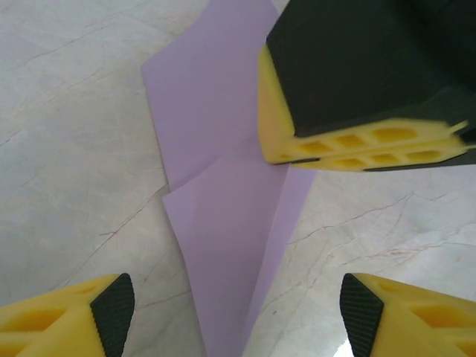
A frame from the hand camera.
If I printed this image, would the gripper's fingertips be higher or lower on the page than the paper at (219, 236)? lower
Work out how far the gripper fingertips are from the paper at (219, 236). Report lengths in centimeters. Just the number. 5.6
